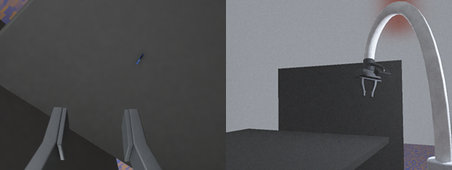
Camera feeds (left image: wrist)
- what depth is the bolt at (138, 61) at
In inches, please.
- 14 in
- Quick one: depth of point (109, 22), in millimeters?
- 297 mm
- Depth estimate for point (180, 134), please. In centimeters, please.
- 50 cm
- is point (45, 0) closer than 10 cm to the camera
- nope
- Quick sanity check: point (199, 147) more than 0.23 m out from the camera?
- yep
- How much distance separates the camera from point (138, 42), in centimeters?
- 33 cm
